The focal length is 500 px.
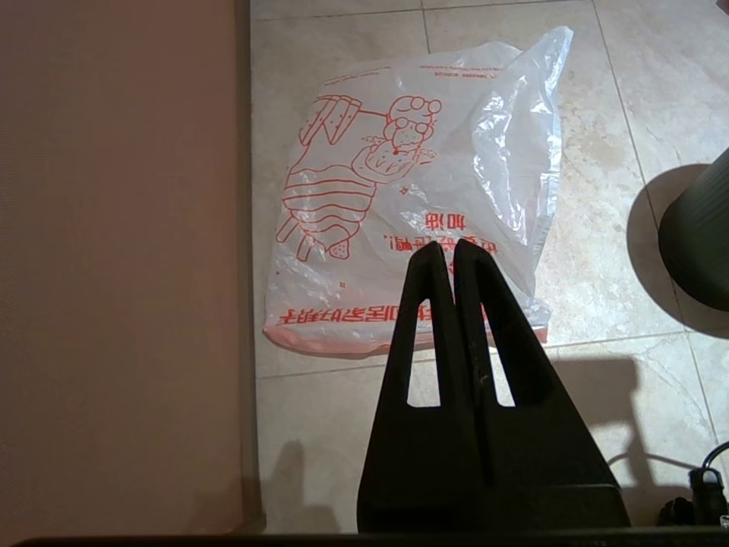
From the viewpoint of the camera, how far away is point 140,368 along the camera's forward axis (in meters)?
0.421

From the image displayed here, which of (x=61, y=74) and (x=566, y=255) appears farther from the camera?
(x=566, y=255)

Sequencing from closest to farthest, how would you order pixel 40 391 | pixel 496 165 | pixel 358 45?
1. pixel 40 391
2. pixel 496 165
3. pixel 358 45

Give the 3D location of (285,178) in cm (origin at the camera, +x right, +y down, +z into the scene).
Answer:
(-12.1, -14.7, 78.5)

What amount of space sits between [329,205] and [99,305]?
353mm

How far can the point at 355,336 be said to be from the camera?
26.21 inches

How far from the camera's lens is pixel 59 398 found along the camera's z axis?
0.317 metres

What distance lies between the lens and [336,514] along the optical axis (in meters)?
0.651

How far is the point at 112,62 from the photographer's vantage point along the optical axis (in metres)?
0.411

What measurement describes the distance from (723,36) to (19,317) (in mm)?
1121

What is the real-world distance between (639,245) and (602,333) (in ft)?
0.509

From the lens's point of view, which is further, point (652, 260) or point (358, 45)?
point (358, 45)

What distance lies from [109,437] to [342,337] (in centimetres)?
34.0

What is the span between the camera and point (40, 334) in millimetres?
305

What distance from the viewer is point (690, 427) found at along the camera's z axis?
2.090 feet

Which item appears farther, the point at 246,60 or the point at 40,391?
the point at 246,60

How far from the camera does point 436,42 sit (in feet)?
2.911

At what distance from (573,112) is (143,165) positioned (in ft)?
2.238

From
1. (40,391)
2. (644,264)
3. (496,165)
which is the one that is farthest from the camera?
(644,264)

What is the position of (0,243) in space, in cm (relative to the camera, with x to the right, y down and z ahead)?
(-19.2, -1.6, 27.9)

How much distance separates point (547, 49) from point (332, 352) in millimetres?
489

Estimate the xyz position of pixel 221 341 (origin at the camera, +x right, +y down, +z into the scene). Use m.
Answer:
(-0.171, 0.082, 0.616)

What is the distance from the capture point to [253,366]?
2.353 feet
